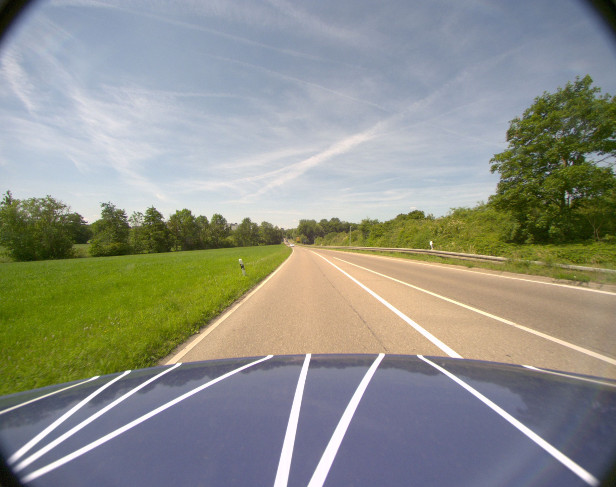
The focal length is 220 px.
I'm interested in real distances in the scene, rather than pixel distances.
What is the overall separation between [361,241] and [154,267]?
32310 millimetres

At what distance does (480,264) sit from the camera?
973cm

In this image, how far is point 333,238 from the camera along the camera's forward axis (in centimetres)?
6217

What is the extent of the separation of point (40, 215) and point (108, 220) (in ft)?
56.0

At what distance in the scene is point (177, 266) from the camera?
53.9 feet

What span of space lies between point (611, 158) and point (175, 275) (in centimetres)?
2361

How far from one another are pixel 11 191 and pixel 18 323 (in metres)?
66.3

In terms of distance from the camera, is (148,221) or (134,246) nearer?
(134,246)

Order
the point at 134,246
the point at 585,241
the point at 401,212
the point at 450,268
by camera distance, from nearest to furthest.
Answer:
the point at 450,268 → the point at 585,241 → the point at 401,212 → the point at 134,246

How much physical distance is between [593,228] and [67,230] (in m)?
79.3

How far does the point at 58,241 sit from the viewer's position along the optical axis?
48.9m

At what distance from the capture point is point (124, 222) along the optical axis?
60972 mm

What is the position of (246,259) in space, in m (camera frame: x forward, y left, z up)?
(21.71, 6.29, -1.38)

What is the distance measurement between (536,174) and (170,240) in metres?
86.6

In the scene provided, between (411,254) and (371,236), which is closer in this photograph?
(411,254)

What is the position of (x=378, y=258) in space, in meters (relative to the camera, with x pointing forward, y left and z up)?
(19.55, -6.30, -1.13)

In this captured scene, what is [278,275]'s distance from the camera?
11.8 m

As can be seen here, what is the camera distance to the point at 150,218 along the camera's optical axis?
7284 cm

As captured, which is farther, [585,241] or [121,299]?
[585,241]

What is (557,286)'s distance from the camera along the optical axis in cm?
645

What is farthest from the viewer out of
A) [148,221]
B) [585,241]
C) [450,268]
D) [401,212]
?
[148,221]

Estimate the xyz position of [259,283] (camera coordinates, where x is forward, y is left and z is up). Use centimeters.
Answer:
(929, 213, -160)

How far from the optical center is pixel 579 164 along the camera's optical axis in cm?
1144
